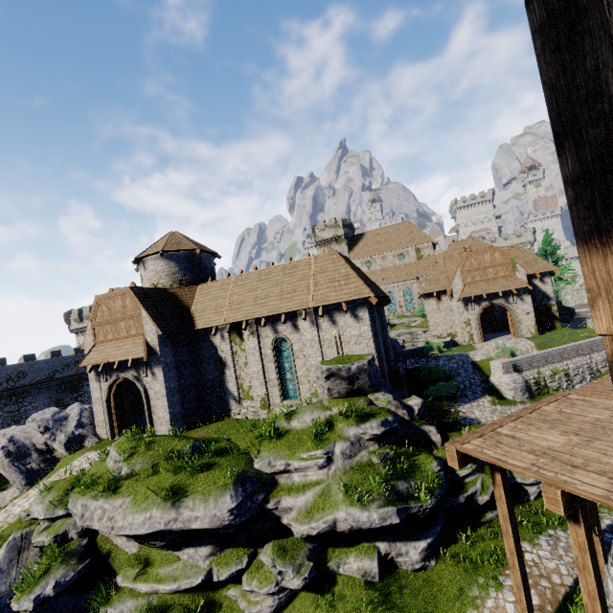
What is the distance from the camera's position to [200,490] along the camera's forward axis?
10320 millimetres

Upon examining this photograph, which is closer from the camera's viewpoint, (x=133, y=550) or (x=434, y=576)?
(x=434, y=576)

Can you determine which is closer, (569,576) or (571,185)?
(571,185)

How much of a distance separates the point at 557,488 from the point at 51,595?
1458 centimetres

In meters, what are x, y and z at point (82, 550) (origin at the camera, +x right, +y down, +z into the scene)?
(-8.07, 8.80, 11.06)

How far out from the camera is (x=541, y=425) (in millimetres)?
7727

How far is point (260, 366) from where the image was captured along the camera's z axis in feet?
61.5

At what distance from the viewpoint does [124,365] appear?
1897 cm

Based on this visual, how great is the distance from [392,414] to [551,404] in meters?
5.43

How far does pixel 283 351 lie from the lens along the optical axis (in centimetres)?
1875

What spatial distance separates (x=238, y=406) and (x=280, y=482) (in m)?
8.66

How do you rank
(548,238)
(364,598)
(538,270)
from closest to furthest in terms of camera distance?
1. (364,598)
2. (538,270)
3. (548,238)

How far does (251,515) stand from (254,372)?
30.5 feet

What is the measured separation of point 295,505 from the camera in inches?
414

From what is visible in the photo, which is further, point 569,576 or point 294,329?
point 294,329

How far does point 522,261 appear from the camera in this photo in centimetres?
3206

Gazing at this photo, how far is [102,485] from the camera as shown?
10.9 m

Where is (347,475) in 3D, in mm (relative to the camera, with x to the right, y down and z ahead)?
(1470, 6106, 11070)

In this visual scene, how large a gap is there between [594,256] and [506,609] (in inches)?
508

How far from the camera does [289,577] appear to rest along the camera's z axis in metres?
9.52

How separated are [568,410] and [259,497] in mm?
9761

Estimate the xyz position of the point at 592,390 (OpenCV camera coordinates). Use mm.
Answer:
(9161, 2685, 9820)

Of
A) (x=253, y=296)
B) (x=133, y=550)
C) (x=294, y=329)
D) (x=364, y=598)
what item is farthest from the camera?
(x=253, y=296)
